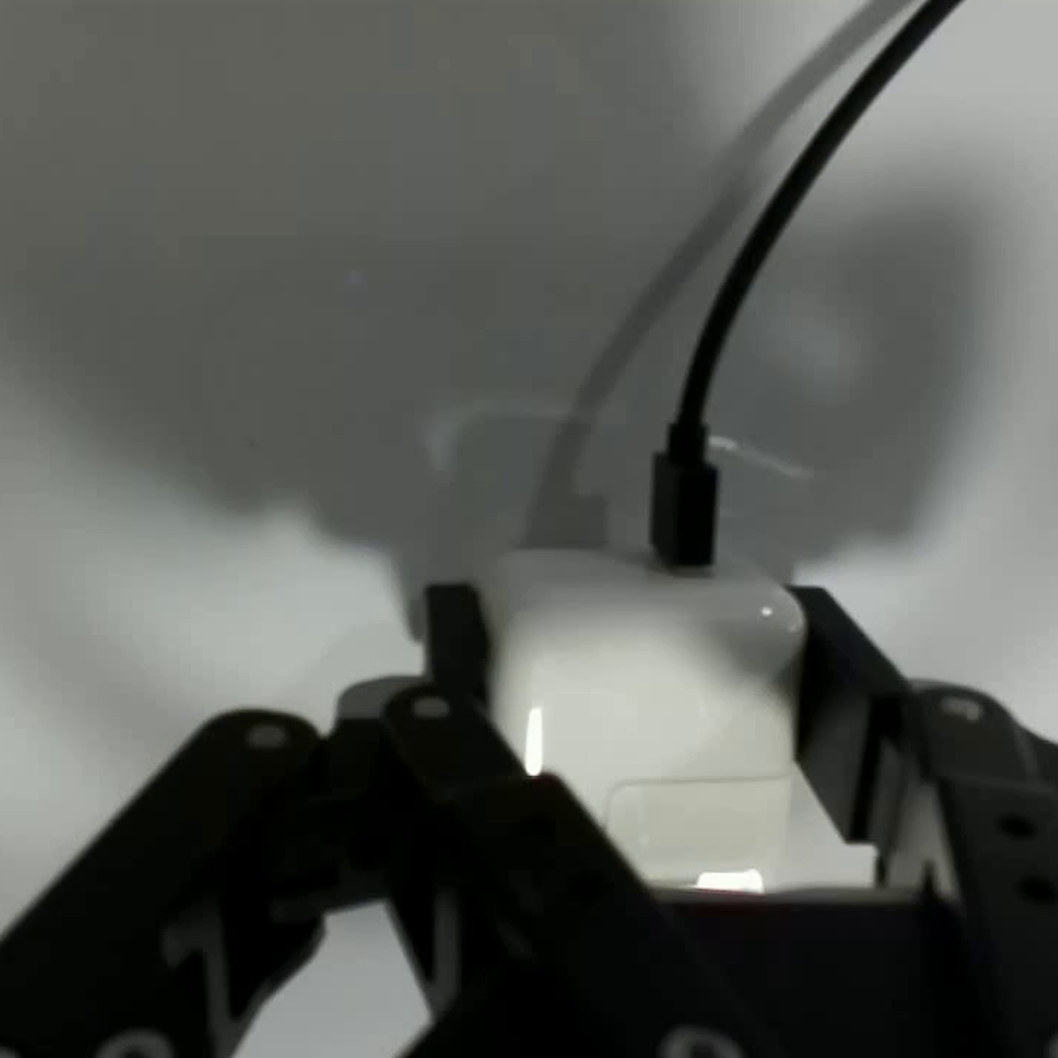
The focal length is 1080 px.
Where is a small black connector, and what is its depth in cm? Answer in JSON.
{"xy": [682, 468], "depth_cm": 15.9}
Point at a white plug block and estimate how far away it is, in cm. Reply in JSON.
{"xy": [644, 666], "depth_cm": 14.3}
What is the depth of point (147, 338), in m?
0.17
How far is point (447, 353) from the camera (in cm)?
17.2
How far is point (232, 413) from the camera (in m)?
0.18
